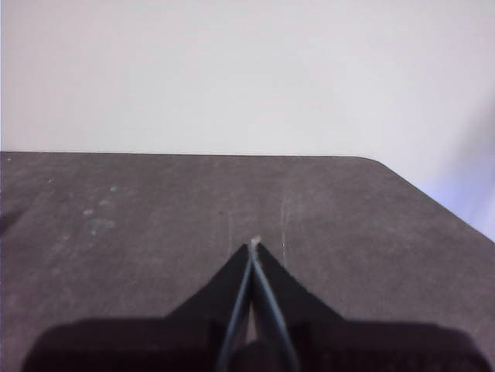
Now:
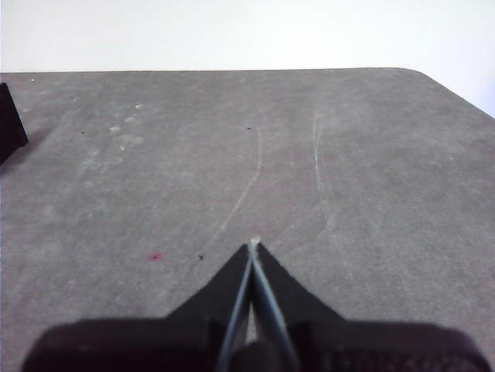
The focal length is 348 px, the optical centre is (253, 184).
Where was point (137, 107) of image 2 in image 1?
[112, 189]
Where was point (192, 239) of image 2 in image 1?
hidden
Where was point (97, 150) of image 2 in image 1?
[67, 235]
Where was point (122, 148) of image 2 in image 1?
[94, 232]
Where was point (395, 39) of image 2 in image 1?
[354, 133]
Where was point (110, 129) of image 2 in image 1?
[83, 212]
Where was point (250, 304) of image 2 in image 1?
on the gripper
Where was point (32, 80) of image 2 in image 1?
[9, 160]
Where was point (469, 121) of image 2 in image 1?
[422, 209]
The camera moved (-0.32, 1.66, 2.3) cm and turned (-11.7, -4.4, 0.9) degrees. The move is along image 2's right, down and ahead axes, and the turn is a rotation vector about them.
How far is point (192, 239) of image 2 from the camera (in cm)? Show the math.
Same point in image 1: hidden, so can't triangulate
Estimated depth ≈ 30.2 cm
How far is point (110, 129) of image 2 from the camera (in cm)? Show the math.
Same point in image 1: (83, 212)
Lens distortion: small
Corrected for the turn = (83, 212) rotated by (11.7, 4.4, -0.9) degrees = (114, 143)
Parallax in y = 143 - 129 = 14 px
Pixels from centre = 143 - 184 = -41 px
Depth = (focal length · move down - pixels from centre · move ahead) / parallax = (348 · 1.66 - (-41) · 2.3) / 14 = (577.68 - (-94.3)) / 14 = 671.98 / 14 = 48.0 cm
